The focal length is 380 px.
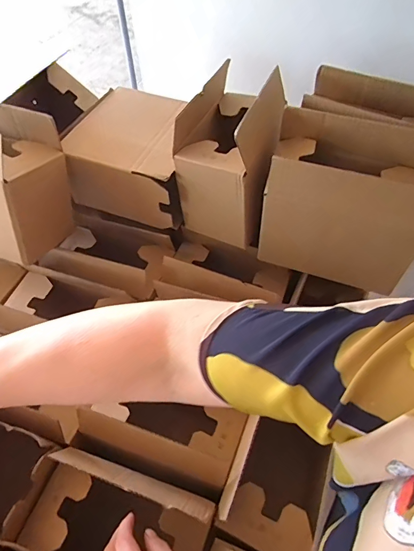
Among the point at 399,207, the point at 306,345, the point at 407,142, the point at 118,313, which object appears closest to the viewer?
the point at 306,345

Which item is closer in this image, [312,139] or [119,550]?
[119,550]

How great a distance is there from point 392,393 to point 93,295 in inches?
23.36

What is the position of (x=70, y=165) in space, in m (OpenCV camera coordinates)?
(-0.244, -0.197, 0.682)

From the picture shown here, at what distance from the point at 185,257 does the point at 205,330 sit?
507 millimetres

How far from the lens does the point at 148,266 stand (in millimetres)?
757

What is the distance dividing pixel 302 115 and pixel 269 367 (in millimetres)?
472

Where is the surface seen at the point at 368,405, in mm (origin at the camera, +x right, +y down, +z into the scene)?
(85, 68, 200)

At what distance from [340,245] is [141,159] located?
35.9 centimetres

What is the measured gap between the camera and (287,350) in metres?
0.236

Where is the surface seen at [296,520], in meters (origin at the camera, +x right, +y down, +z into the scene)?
(0.116, 0.316, 0.492)

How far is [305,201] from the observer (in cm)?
52.8

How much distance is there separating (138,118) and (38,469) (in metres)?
0.615

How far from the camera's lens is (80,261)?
69.8cm

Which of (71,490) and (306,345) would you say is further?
(71,490)

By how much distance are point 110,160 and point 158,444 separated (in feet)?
1.528

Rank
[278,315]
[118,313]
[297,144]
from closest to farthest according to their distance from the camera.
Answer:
1. [278,315]
2. [118,313]
3. [297,144]

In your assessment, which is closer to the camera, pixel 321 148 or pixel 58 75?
pixel 321 148

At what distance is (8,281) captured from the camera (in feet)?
2.432

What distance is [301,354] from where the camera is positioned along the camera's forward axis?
23.1 centimetres

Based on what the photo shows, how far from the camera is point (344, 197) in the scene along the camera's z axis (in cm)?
49.7

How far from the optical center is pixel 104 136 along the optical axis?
707 millimetres

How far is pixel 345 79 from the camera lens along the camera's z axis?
0.664 meters
